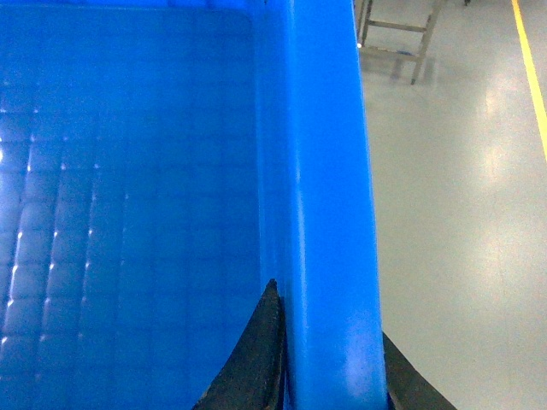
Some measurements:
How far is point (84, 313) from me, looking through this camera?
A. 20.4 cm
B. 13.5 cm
A. 20.4 cm
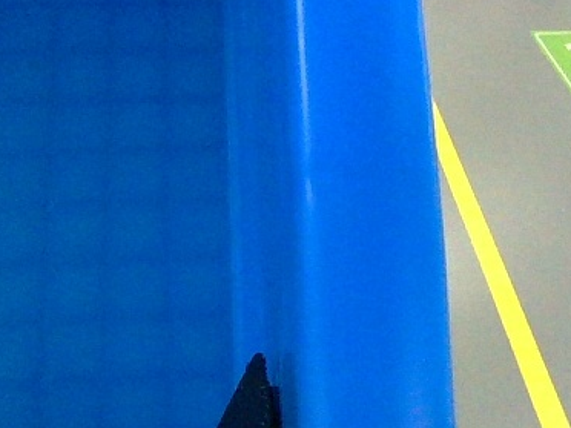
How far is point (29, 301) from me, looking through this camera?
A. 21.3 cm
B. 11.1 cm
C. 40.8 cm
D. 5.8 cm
A. 21.3 cm
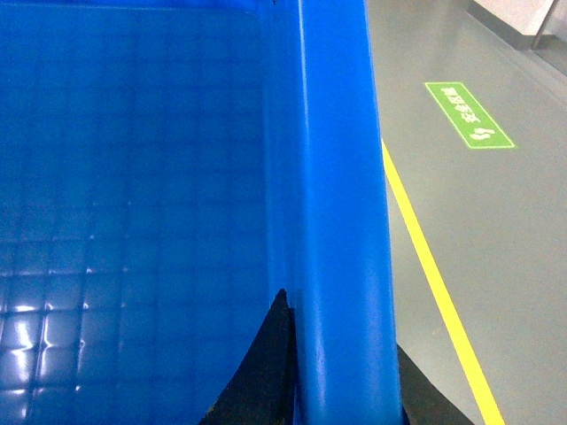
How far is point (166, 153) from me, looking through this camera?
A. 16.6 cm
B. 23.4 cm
B. 23.4 cm
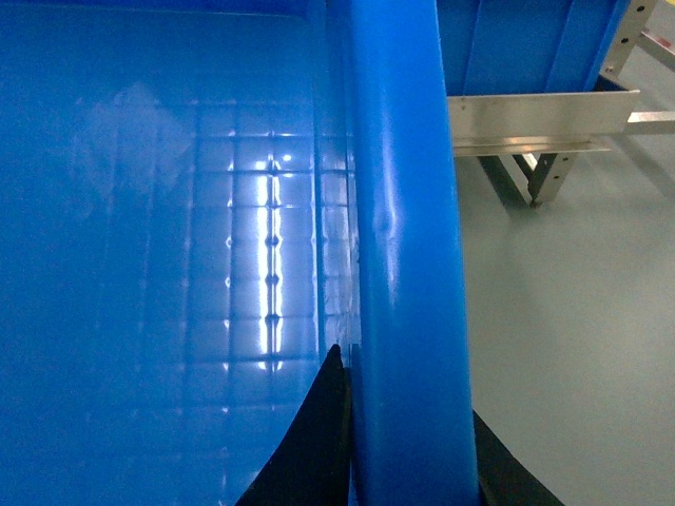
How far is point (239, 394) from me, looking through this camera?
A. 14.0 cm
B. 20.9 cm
B. 20.9 cm
